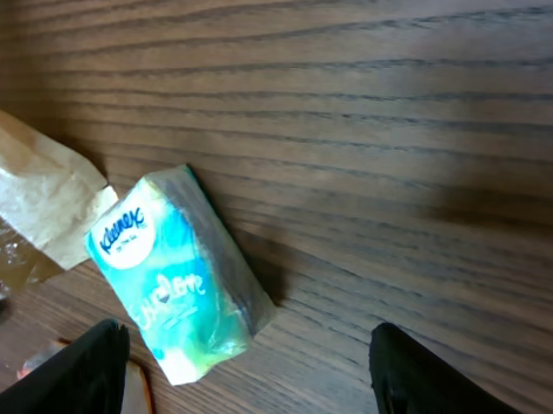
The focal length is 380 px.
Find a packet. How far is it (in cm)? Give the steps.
Pixel: (160, 246)
Edges: (128, 194), (230, 357)
Size in the image = √((230 - 128)² + (357 - 194)²) = 192 px
True size ≈ 7.0 cm
Depth = focal length × true size / size in the image = 380 × 7.0 / 192 = 13.9 cm
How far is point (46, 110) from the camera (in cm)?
18.7
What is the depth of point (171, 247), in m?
0.137
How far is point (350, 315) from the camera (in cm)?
14.1
